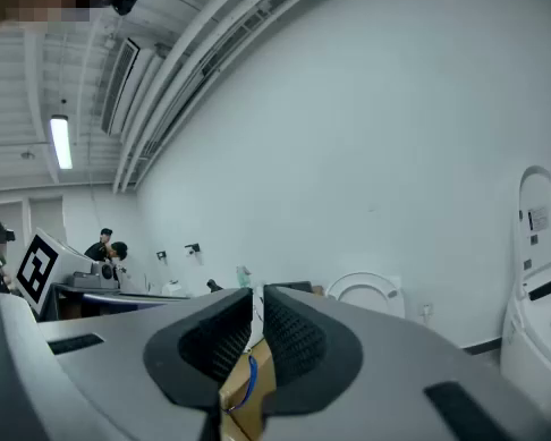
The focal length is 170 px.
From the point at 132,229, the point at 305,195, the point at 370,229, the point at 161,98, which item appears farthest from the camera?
the point at 132,229

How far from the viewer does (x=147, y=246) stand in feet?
9.426

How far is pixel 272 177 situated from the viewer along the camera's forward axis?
3.811 feet

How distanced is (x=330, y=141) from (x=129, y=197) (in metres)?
3.861

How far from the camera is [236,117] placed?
4.082 ft

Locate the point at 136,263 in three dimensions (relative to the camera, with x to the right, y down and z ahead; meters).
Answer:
(-2.570, 0.882, 2.621)

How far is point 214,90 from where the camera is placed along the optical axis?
132.7cm

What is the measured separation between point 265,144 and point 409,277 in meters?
1.209

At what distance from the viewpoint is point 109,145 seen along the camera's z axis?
1.745 metres

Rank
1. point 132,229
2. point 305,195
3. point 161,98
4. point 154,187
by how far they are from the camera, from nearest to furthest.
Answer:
1. point 305,195
2. point 161,98
3. point 154,187
4. point 132,229

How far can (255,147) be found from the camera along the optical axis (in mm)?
1196

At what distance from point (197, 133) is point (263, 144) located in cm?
89.8

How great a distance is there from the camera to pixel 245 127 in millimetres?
1215

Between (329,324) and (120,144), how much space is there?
10.438 ft

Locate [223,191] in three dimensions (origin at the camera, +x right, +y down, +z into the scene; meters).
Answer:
(-0.454, -0.257, 1.452)

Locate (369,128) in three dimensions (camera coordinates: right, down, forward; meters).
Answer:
(0.511, -0.474, 0.793)

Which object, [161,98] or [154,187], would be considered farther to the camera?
[154,187]

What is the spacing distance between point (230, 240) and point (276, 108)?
1.144 m

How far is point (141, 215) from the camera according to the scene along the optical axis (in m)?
2.899

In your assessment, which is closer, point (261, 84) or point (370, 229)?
point (370, 229)

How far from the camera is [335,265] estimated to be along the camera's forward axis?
103.1 cm

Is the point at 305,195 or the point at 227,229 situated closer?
the point at 305,195

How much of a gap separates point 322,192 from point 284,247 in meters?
0.467
